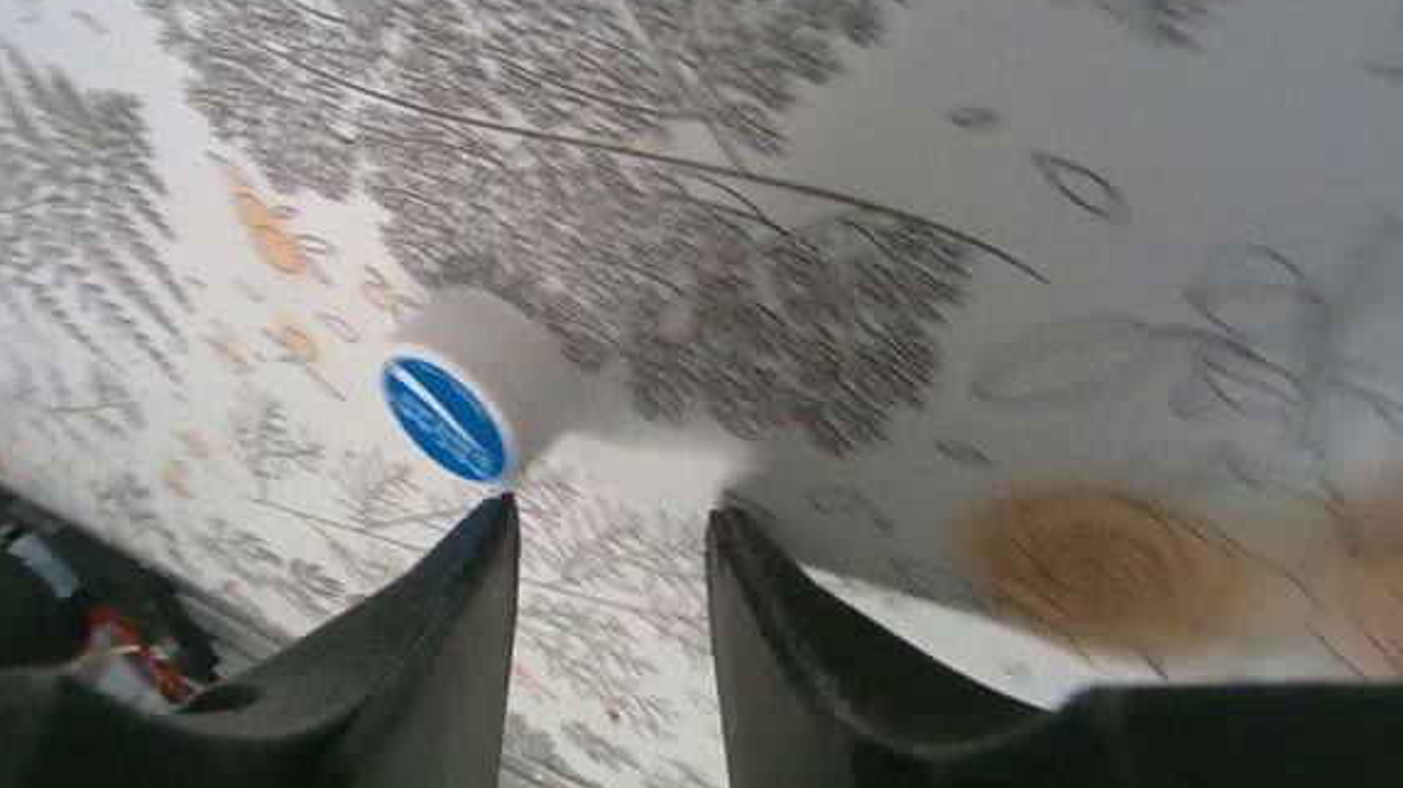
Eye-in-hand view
Judging by the image, how wide do you think the white cap at (x=454, y=409) is? I need it in cm. Answer: 3.0 cm
Along the viewing direction, how far away is the white cap at (x=454, y=409)? I need it in cm. Answer: 14.3 cm
